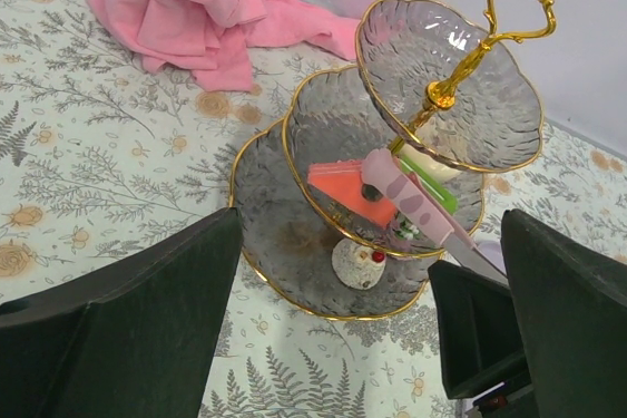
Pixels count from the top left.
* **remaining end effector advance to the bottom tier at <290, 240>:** 17.0 cm
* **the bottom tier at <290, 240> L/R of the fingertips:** left
